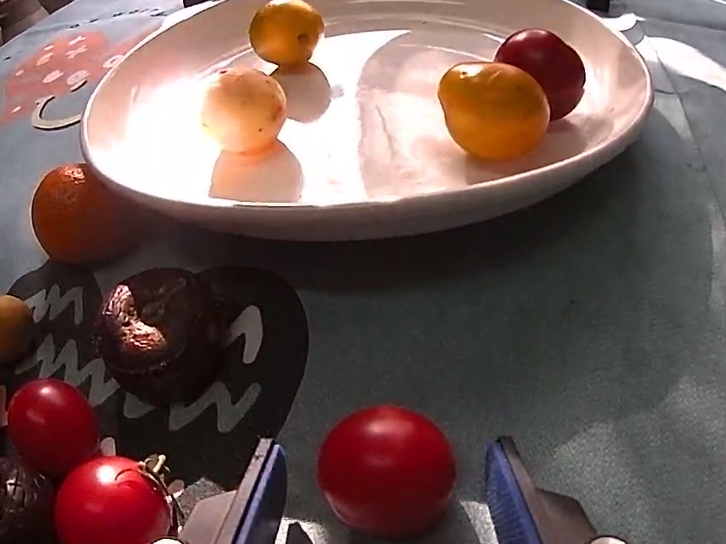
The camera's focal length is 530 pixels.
**Question:** Please work out how wide the red tomato located at (385, 464) is. Use millimeters. Digits only.
**Answer:** 30

**Question:** please estimate depth for the red apple located at (536, 51)
Use millimeters. Digits only.
**Answer:** 184

**Question:** need distance the white plate located at (365, 160) to the smooth orange located at (80, 221)
Use millimeters. Digits only.
**Answer:** 111

